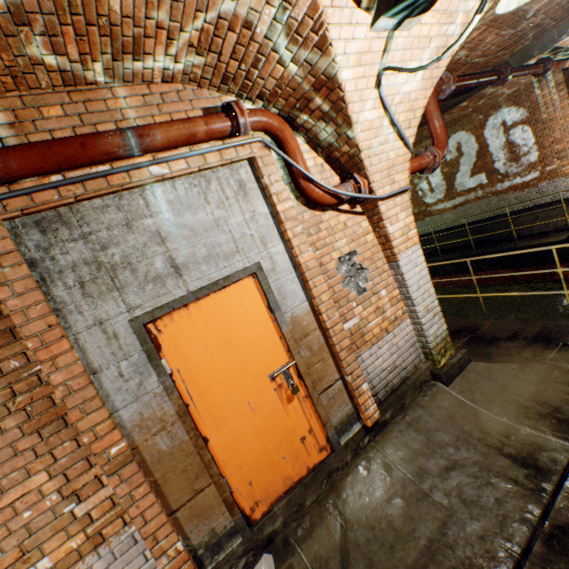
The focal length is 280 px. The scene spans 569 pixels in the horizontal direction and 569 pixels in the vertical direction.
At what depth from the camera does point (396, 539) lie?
8.29 ft

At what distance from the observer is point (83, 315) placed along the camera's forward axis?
7.01 feet

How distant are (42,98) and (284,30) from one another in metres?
1.93

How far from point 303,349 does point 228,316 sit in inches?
35.0

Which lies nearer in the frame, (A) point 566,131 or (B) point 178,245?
(B) point 178,245

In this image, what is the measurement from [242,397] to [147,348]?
980mm

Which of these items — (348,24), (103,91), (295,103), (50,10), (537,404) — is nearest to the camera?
(50,10)

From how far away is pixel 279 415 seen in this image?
2844 mm

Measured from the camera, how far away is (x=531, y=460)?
2740 mm

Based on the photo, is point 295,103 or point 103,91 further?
point 295,103

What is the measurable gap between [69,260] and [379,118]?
10.5ft

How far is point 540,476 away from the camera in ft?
8.50

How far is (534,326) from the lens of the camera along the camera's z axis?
15.8 ft

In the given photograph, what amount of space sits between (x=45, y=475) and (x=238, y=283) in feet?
6.57

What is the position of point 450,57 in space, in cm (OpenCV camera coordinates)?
(188, -258, 323)

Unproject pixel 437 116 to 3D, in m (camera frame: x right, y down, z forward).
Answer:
(2.28, -2.51, 4.23)

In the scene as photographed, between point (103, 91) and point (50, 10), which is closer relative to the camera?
point (50, 10)

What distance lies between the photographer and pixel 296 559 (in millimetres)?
2520

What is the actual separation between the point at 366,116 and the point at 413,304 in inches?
91.0

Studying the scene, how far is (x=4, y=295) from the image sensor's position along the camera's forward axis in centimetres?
188

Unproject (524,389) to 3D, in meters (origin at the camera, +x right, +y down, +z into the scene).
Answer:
(2.94, 1.29, 3.49)

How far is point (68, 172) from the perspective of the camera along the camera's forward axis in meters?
2.23

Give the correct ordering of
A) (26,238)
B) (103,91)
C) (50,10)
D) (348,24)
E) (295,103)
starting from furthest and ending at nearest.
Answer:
1. (295,103)
2. (103,91)
3. (348,24)
4. (26,238)
5. (50,10)
